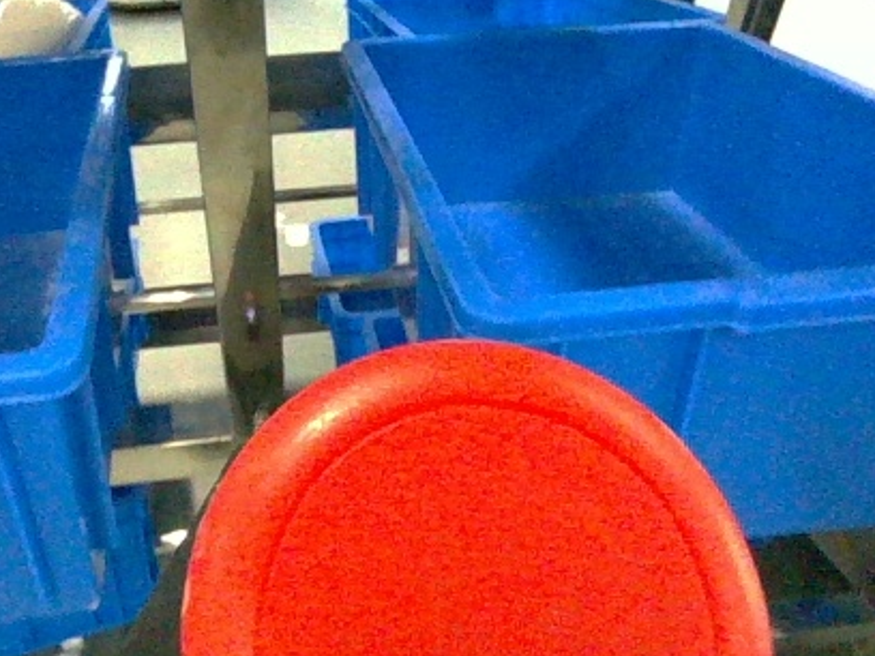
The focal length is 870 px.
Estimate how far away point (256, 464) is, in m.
0.07
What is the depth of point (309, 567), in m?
0.06
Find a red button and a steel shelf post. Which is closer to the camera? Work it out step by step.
Red button: pixel (479, 575), depth ≈ 6.4 cm
Steel shelf post: pixel (221, 73), depth ≈ 43.4 cm
Comparison: 6.4 < 43.4
Closer to the camera: red button
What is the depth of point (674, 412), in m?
0.41
